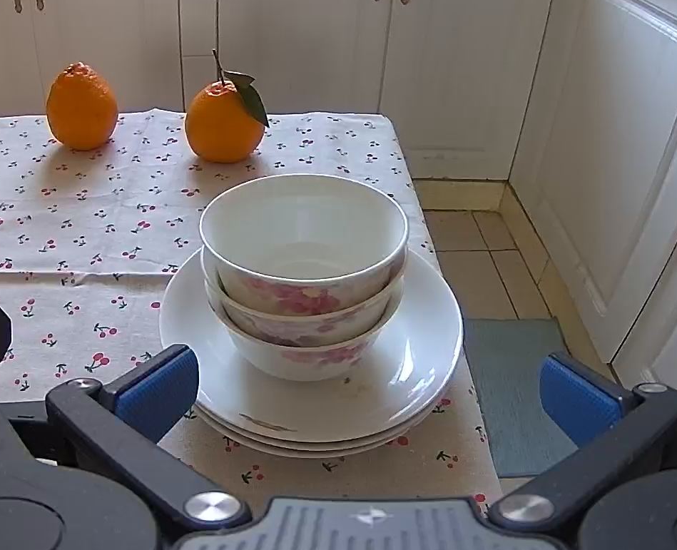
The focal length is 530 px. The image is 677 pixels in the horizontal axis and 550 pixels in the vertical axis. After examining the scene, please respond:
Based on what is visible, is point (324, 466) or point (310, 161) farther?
point (310, 161)

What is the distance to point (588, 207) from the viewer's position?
3.208 feet

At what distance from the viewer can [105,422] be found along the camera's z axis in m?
0.079

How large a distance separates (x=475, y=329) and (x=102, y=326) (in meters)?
0.894

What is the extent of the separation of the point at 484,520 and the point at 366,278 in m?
0.188

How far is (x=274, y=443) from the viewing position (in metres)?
0.258

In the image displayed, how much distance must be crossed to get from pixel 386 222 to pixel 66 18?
43.50 inches

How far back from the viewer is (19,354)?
32.4 cm

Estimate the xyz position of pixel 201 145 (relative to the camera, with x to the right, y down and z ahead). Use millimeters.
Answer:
(-136, -125, 503)

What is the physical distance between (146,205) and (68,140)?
145 millimetres

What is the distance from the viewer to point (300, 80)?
116.1 cm

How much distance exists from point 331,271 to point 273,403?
0.084 meters

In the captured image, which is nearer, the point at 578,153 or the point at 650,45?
the point at 650,45

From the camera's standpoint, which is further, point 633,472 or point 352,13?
point 352,13

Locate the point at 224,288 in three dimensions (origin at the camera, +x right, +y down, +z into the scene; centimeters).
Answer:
(-5.5, 0.7, 25.4)

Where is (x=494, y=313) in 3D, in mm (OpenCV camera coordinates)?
(346, 89, 1151)

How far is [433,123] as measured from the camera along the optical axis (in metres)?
1.256

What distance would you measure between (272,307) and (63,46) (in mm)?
1137

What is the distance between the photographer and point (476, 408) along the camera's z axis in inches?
12.77

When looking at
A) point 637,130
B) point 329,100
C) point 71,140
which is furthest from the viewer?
point 329,100

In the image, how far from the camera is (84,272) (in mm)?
387

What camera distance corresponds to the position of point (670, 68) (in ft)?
2.185

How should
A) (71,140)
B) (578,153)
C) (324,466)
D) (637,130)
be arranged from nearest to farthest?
1. (324,466)
2. (71,140)
3. (637,130)
4. (578,153)
